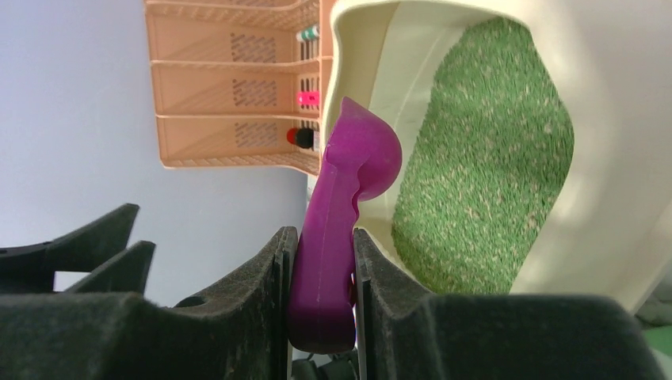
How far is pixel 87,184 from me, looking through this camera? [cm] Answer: 59.0 centimeters
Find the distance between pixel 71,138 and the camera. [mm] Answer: 560 millimeters
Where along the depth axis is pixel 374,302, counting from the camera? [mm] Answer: 73 millimeters
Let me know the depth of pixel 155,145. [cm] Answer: 62.4 centimeters
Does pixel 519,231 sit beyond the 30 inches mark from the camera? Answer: no
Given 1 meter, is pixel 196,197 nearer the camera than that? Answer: yes
